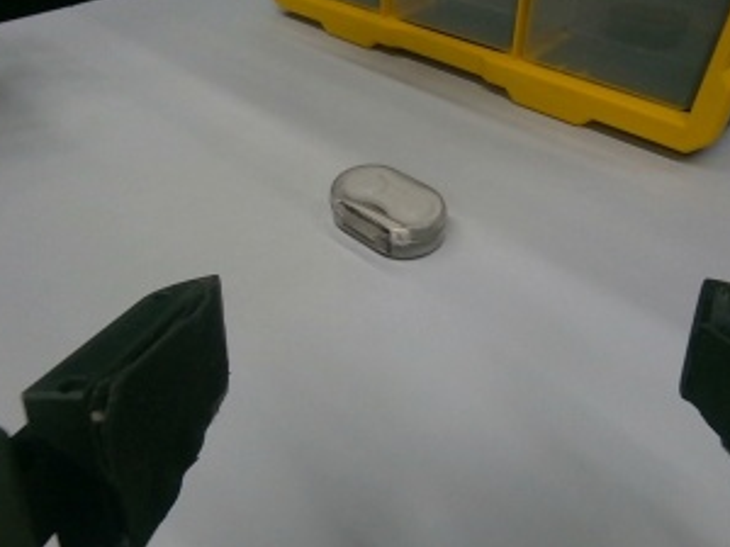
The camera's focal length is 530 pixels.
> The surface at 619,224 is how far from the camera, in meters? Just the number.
0.265
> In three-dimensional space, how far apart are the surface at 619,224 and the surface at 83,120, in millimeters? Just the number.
347
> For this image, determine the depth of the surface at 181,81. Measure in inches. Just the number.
16.0
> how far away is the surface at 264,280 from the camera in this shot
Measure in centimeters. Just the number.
25.2
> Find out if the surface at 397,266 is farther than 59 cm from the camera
No.
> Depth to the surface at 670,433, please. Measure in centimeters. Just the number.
18.4
